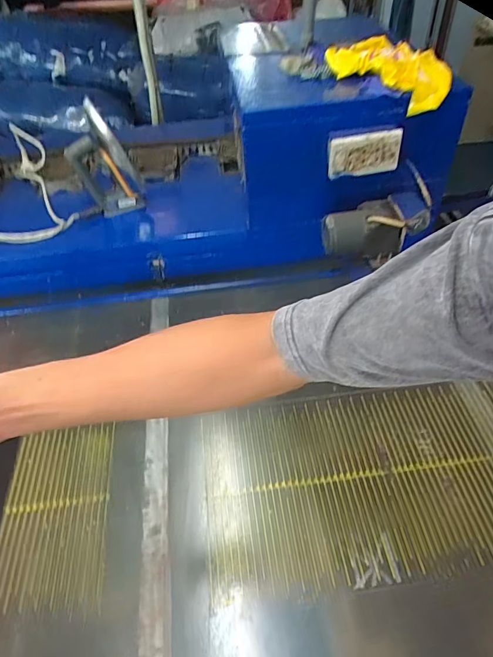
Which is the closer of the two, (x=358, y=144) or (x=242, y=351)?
(x=242, y=351)

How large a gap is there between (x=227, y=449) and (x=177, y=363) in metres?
0.358

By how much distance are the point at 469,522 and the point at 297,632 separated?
0.283 meters

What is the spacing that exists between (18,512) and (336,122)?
84.4cm

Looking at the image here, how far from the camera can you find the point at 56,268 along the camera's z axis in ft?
2.961

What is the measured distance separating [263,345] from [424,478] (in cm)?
42.9

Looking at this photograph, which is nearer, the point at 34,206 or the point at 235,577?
the point at 235,577

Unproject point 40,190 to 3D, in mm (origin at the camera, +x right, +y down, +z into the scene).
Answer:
(-471, -317, 1002)

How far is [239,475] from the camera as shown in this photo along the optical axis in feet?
2.214

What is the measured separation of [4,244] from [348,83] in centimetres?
75.8

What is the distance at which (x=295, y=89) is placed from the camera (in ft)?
2.809

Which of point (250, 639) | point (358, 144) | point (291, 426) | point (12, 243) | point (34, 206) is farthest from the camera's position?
point (34, 206)

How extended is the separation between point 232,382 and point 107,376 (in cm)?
10.9

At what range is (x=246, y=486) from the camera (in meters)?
0.664

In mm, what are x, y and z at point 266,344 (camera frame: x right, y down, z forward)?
(18, 14, 394)

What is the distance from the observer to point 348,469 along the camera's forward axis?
0.675 m

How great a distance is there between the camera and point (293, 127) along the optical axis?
2.595 feet

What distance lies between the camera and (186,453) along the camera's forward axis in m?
0.714

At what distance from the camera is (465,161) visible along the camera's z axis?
0.937 metres

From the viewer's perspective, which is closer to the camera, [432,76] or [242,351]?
[242,351]

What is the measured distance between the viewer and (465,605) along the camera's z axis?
2.949 ft

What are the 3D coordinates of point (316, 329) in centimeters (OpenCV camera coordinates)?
(5.7, 0.1, 36.0)

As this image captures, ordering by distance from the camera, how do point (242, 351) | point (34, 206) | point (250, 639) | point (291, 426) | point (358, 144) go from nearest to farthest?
point (242, 351) < point (250, 639) < point (291, 426) < point (358, 144) < point (34, 206)
